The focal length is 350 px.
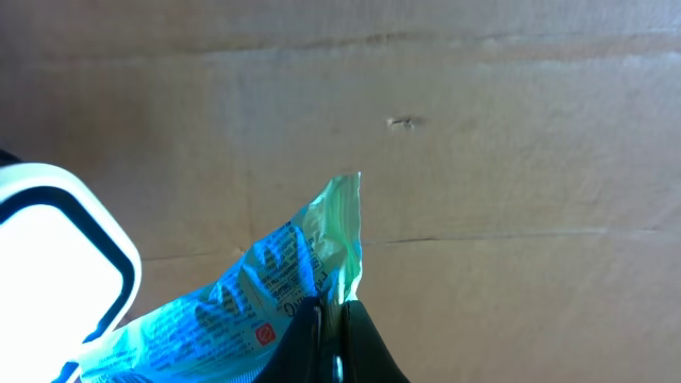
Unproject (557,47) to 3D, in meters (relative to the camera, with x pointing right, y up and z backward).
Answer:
(0.106, 0.069, -0.166)

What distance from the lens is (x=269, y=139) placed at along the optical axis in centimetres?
19.4

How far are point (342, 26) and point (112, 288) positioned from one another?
6.07 inches

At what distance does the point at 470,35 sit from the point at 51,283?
0.200 meters

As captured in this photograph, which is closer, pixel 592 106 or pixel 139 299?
pixel 592 106

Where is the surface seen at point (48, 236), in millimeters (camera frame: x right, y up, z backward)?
(-99, -16, -117)

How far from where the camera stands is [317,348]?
0.240 feet

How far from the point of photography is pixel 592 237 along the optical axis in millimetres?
254

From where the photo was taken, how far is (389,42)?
0.532ft

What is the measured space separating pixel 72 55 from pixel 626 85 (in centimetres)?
27.8

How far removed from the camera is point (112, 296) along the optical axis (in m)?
0.148

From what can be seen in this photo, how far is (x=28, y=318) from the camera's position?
4.58 inches

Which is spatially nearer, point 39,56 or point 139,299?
point 39,56

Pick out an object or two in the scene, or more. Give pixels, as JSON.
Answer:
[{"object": "blue-green printed packet", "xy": [255, 293]}]

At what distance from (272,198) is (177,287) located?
128 millimetres

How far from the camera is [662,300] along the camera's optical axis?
0.310 m

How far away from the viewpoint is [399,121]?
0.618 feet

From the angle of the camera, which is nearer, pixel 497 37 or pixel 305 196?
pixel 497 37
